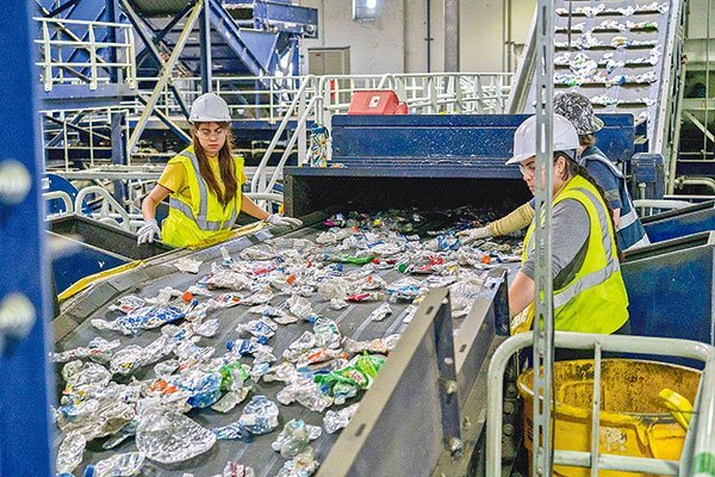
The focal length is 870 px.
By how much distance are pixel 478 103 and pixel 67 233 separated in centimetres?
955

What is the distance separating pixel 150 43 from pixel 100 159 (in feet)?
8.95

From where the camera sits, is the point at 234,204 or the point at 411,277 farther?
the point at 234,204

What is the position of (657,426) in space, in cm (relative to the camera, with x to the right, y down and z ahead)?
(88, 55, 256)

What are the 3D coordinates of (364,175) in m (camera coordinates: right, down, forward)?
(0.04, -0.39, 5.39)

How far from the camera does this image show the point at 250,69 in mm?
15516

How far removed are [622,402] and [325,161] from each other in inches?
125

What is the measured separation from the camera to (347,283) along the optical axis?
12.9 feet

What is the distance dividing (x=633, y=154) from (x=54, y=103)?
5.98 m

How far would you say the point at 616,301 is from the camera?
3.24 metres

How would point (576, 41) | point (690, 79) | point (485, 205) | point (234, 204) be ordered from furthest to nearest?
point (690, 79), point (576, 41), point (485, 205), point (234, 204)

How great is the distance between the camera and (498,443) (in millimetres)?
2383

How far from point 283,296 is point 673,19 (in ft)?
22.0

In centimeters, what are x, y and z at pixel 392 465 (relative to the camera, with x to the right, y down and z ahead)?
(8, 50, 193)

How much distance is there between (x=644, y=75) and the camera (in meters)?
8.56

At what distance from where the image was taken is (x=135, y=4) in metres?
12.5

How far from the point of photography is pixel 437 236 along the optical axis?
5172 mm

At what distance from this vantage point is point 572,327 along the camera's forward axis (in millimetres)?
3213

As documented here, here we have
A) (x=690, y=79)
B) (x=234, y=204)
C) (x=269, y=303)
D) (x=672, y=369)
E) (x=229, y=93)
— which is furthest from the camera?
(x=229, y=93)

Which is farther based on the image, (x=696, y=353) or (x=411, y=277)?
(x=411, y=277)

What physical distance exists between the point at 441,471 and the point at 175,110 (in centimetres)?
1516

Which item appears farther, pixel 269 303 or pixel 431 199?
pixel 431 199

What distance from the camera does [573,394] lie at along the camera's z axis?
122 inches
